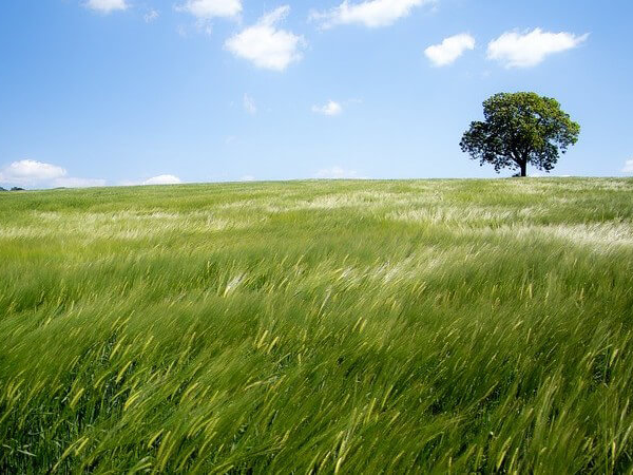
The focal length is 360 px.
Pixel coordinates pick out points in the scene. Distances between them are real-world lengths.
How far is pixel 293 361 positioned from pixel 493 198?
867 centimetres

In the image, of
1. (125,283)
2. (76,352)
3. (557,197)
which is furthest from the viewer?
(557,197)

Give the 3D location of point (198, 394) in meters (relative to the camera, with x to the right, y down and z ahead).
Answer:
(-0.29, 0.39, 0.88)

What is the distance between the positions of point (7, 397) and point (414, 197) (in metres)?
9.62

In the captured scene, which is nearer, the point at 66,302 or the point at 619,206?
the point at 66,302

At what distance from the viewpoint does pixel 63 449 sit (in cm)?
73

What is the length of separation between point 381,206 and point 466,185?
39.7ft

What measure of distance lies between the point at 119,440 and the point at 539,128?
58187mm

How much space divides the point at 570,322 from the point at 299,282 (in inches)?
44.1

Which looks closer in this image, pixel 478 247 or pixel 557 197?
pixel 478 247

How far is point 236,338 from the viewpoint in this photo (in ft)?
3.88

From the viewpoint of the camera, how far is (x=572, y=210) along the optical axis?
19.1 ft

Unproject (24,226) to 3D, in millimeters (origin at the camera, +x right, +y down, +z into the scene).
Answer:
(-4181, -156, 4955)

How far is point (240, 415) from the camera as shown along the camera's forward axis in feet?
2.56

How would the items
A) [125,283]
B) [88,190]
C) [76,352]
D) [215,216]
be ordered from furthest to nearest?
[88,190] > [215,216] > [125,283] > [76,352]

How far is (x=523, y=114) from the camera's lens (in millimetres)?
48546

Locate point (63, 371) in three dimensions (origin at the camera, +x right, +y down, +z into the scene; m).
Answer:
(-0.66, 0.35, 0.91)

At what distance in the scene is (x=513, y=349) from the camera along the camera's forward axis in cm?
111

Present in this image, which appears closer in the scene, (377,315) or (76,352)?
(76,352)

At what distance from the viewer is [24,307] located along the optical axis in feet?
4.85

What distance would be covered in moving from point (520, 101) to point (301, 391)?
57.3 metres

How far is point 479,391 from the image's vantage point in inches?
39.0

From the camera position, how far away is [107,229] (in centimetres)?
426
